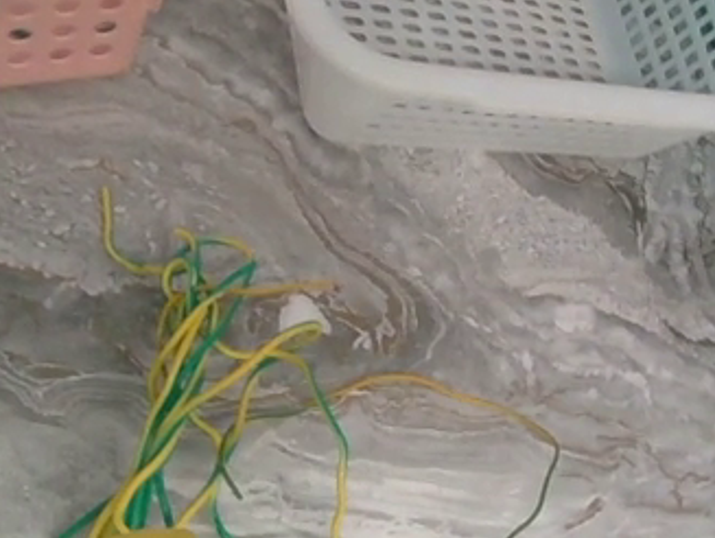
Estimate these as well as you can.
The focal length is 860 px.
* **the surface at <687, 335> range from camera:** 423 millimetres
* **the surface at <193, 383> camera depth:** 324 millimetres
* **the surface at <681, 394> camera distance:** 406 millimetres
